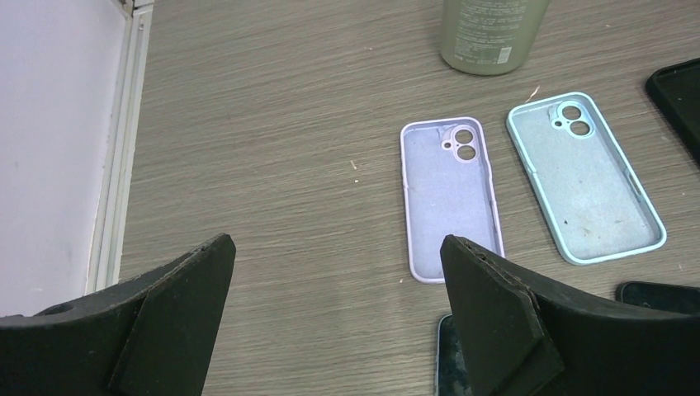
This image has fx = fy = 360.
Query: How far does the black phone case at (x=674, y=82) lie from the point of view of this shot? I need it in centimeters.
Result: 32.0 centimeters
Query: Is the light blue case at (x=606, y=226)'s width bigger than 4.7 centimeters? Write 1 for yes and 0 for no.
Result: 1
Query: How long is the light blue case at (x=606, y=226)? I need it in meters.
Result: 0.154 meters
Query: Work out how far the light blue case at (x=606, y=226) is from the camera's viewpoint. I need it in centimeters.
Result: 28.6 centimeters
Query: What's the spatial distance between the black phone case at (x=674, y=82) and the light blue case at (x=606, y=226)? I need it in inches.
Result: 6.3 inches
